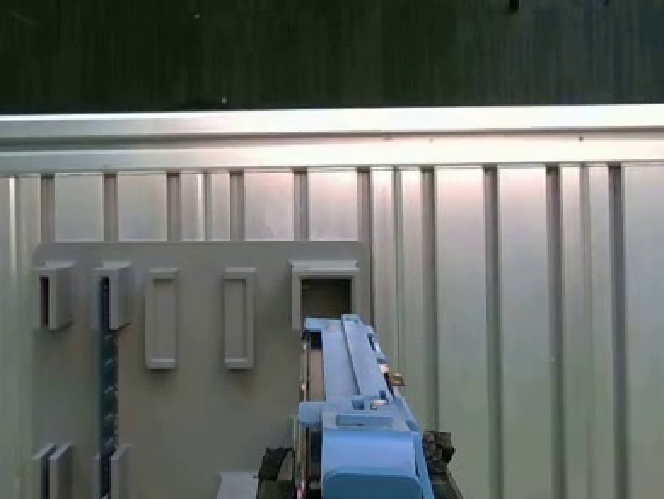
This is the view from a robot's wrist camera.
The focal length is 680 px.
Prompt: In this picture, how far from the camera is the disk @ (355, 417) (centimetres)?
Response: 15.5 centimetres

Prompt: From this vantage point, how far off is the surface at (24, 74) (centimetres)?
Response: 119.6 centimetres

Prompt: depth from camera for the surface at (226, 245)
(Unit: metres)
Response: 0.413 metres

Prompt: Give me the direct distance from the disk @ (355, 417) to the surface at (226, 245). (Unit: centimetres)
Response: 27.0 centimetres

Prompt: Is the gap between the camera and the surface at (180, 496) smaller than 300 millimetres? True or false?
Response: False

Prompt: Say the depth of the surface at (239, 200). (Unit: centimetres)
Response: 42.1 centimetres

